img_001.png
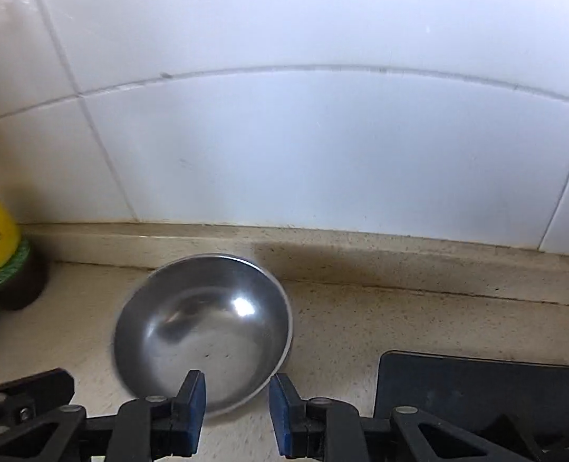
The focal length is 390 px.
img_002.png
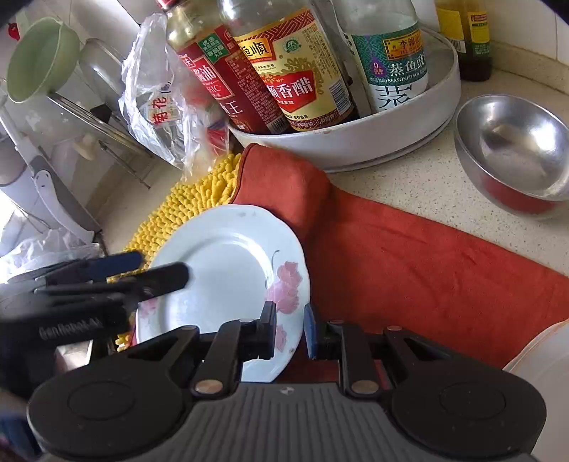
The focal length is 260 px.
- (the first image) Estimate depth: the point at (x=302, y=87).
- About 21.9 cm.
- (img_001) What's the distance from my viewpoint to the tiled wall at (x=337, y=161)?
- Somewhere near 25.3 cm.
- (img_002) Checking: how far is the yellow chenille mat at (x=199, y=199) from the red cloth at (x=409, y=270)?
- Around 25.0 cm.
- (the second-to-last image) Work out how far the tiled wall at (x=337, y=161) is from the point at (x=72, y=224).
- Looks like 25.5 cm.
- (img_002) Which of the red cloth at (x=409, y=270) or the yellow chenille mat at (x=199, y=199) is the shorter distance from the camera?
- Closer: the red cloth
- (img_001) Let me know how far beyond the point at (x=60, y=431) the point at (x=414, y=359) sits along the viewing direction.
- Depth difference is 18.9 cm.
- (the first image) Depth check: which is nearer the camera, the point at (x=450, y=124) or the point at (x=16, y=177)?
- Should be the point at (x=450, y=124).
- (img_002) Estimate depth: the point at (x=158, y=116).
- I'd say 21.5 cm.
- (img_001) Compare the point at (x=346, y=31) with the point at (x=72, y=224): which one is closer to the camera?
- That's the point at (x=346, y=31).
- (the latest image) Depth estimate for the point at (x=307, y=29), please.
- It's roughly 14.1 cm from the lens.
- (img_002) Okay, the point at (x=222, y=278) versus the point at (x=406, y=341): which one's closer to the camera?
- I'd say the point at (x=406, y=341).
